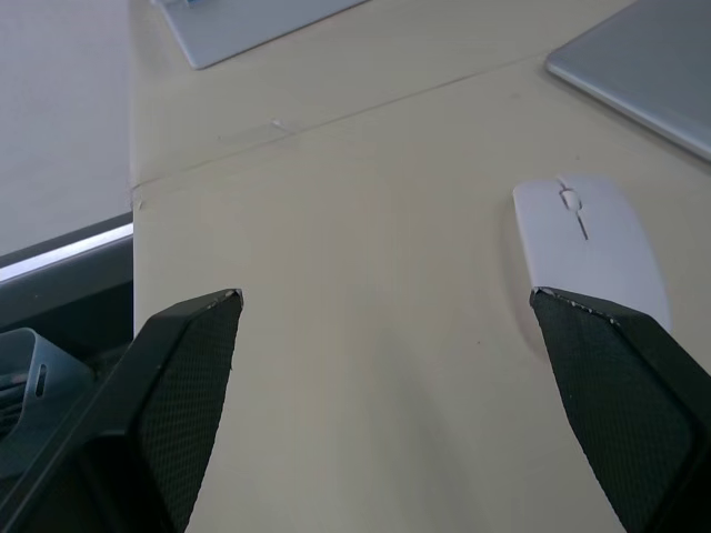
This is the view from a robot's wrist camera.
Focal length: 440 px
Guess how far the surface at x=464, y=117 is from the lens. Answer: 33.7 centimetres
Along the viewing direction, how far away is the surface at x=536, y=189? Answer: 27.2 centimetres
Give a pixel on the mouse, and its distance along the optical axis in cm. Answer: x=589, y=239, 22.7 centimetres
